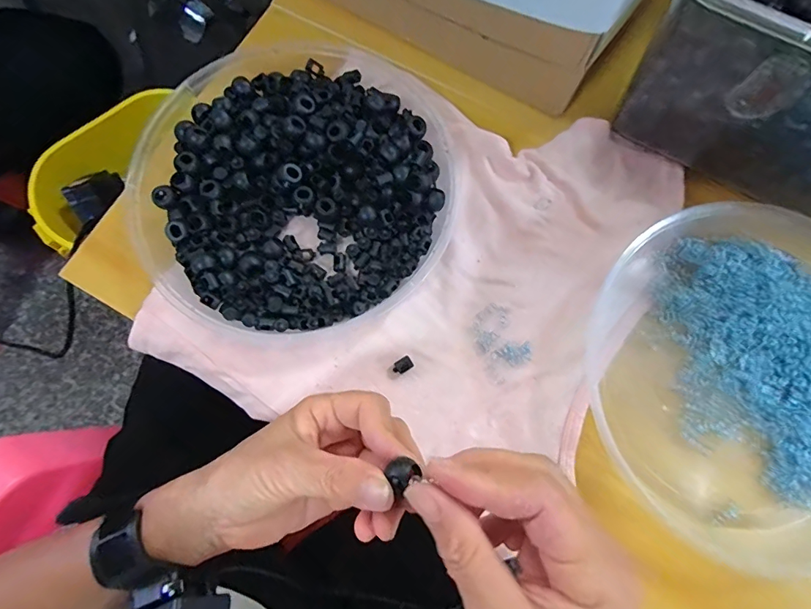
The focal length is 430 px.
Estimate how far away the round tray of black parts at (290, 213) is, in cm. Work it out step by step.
Endpoints: (126, 193), (455, 193)
Actual size ~ 25.2 cm
Size in the image = 455 - 126 = 329 px
Depth = focal length * actual size / size in the image = 430 * 25.2 / 329 = 32.9 cm
